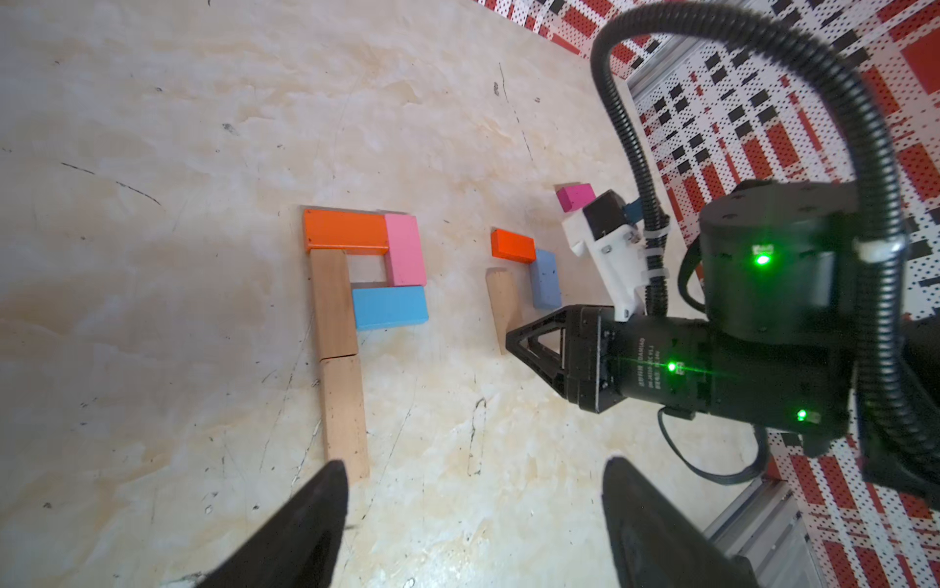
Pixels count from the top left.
What's the camera's distance to the magenta block @ (403,258) in cm? No need to be exact. Leave out the unit.
=> 27
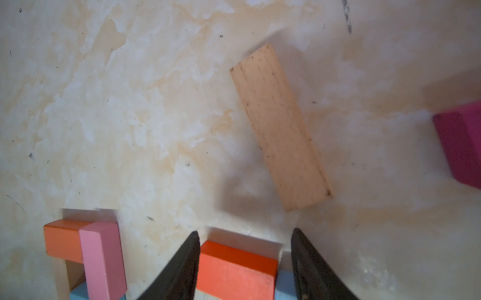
What's the camera's distance to the orange-red block @ (236,274) in cm? No need to be exact. Leave out the unit.
=> 10
